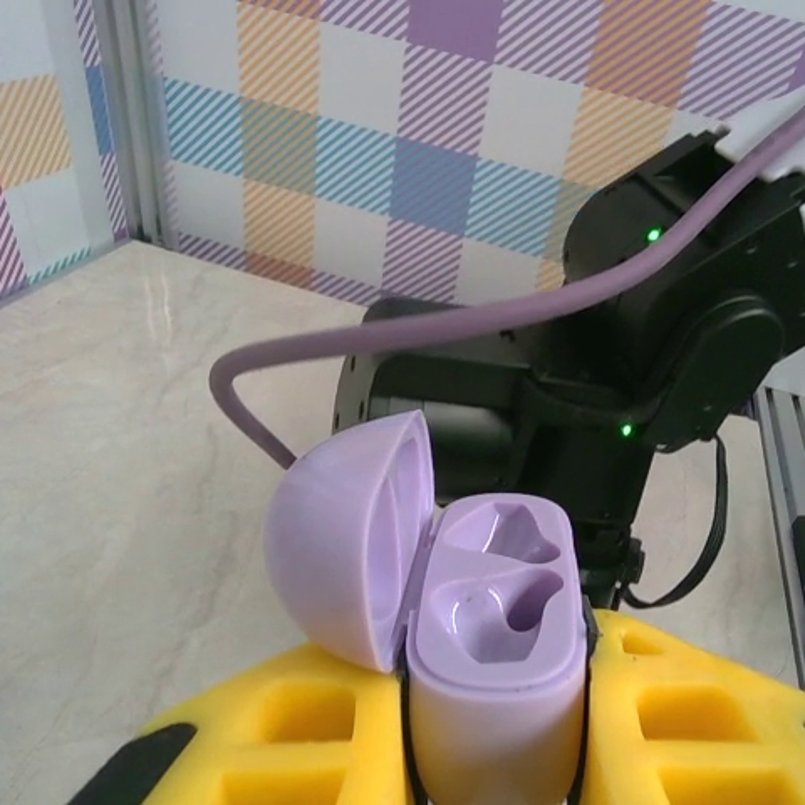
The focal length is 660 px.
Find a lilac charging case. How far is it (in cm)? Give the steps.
Pixel: (478, 587)
Edges: (331, 437), (576, 759)
Span in pixels = sqrt((576 - 331)^2 + (759 - 437)^2) = 405 px
Real span ≈ 4.5 cm
Depth = focal length * real span / span in pixels = 660 * 4.5 / 405 = 7.3 cm
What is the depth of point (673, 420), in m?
0.215
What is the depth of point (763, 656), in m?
0.438
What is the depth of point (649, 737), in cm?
6.9
